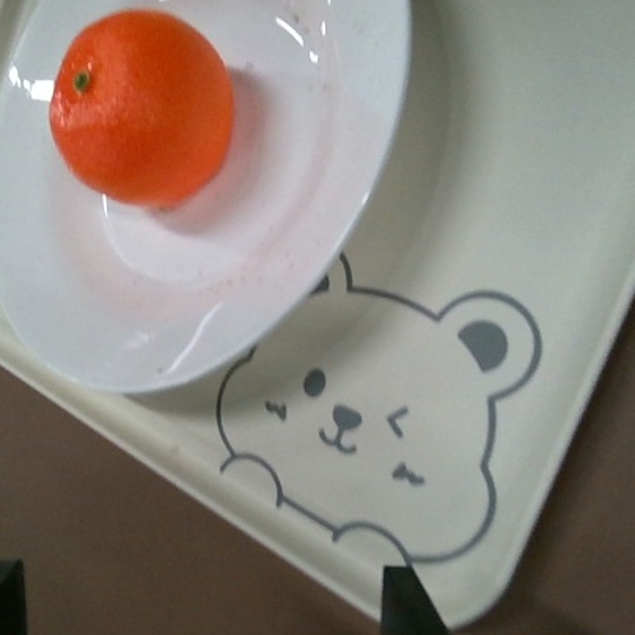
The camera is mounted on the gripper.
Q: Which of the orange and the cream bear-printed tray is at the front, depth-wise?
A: the cream bear-printed tray
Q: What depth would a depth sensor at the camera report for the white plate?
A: 249 millimeters
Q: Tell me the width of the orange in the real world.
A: 70 millimeters
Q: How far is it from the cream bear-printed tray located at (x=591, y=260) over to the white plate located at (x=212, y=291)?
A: 136 millimeters
